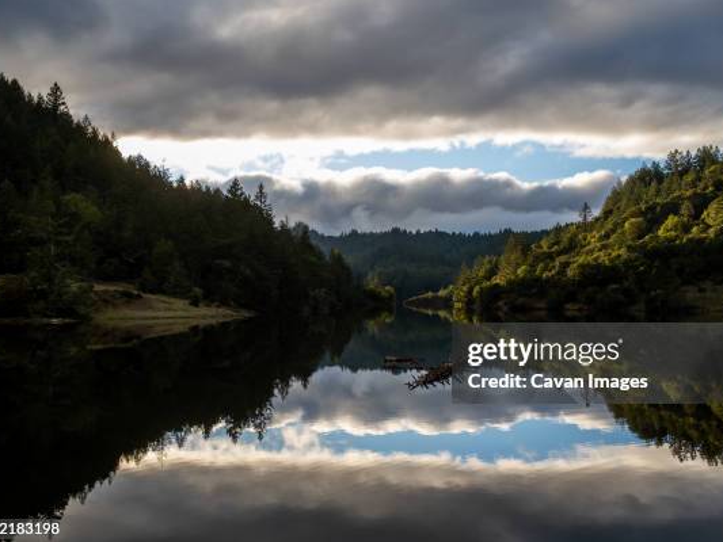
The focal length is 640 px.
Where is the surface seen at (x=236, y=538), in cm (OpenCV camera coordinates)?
(-365, 785, 1895)

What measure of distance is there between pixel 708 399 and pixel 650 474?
20.9 meters

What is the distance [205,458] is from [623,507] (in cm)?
1695

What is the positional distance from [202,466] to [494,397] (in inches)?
998

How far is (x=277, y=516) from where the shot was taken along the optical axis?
20.8 meters

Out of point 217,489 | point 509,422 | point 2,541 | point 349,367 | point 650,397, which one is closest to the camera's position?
point 2,541

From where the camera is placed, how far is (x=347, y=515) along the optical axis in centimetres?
2098

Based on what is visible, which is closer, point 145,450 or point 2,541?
point 2,541

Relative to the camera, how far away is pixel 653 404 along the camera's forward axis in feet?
138

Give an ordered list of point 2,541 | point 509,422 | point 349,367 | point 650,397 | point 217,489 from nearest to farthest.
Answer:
point 2,541 → point 217,489 → point 509,422 → point 650,397 → point 349,367

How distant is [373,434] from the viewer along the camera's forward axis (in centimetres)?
3424

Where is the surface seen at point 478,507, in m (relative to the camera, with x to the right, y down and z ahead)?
(3.98, 8.09, 21.89)

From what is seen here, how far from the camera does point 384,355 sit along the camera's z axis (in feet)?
259

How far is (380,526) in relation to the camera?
20082 millimetres

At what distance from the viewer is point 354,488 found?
79.4 feet

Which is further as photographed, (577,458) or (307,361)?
(307,361)

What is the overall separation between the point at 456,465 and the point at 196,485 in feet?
35.5

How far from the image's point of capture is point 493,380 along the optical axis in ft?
184

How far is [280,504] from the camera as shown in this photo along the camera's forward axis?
72.3ft

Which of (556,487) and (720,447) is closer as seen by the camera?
(556,487)

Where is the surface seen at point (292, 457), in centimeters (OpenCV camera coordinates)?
(-310, 837, 2894)

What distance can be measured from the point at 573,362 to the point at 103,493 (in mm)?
56809

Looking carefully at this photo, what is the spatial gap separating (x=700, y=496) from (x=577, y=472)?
4.82 m
